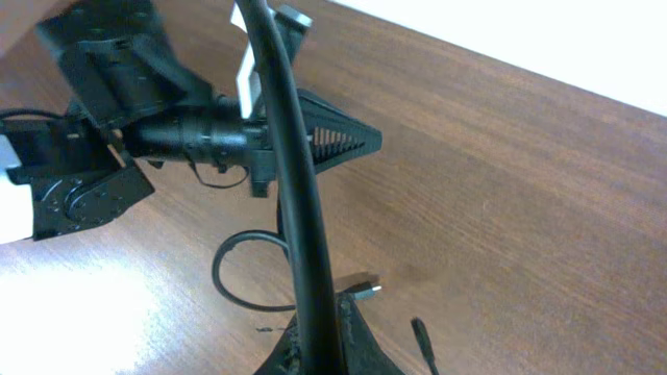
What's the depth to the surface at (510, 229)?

Around 0.38 m.

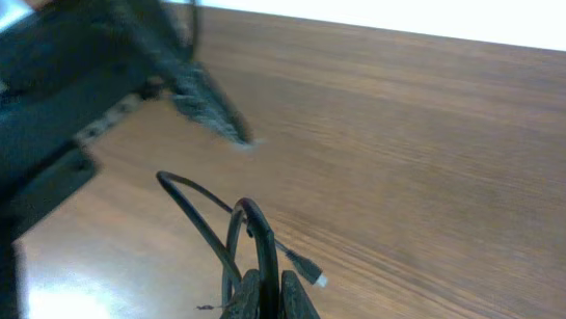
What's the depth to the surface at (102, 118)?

Around 0.16 m.

